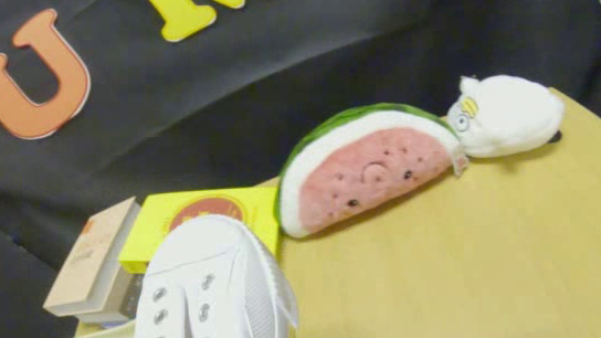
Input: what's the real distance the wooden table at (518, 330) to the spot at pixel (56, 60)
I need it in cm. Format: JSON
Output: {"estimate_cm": 98.2}
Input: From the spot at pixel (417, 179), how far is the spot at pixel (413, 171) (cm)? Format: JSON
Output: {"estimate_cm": 1.6}
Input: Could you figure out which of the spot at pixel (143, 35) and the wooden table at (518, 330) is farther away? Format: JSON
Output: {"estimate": "spot at pixel (143, 35)"}
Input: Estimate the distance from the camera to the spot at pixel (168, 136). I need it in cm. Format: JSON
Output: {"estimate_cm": 76.7}
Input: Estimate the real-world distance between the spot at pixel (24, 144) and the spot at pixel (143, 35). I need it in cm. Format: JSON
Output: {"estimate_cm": 43.0}
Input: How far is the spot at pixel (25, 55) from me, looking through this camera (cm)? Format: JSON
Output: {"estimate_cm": 61.2}
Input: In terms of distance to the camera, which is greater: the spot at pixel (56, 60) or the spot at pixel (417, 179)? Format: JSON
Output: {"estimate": "spot at pixel (56, 60)"}
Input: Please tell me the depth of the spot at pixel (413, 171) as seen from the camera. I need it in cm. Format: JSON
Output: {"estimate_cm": 49.5}
